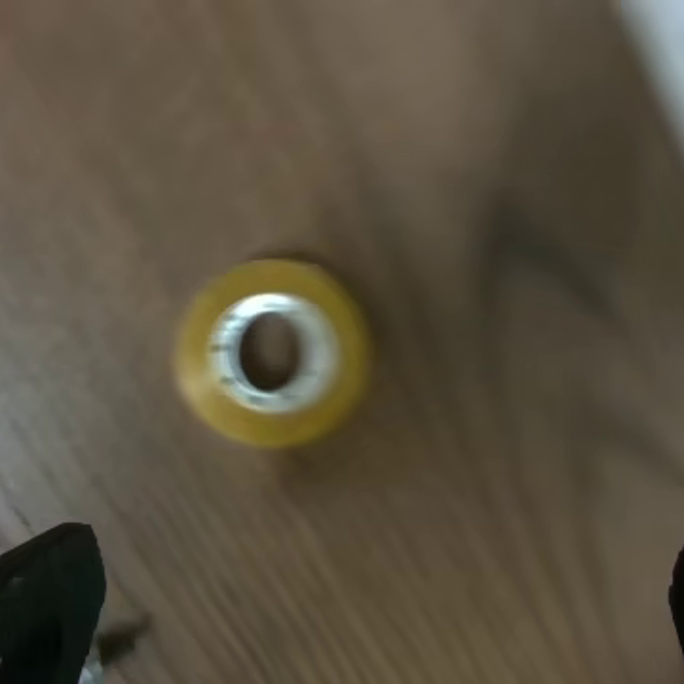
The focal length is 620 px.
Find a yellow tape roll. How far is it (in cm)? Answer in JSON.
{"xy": [274, 418], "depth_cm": 18.7}
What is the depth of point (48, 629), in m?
0.08
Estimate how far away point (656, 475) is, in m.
0.26
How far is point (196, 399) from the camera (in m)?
0.18
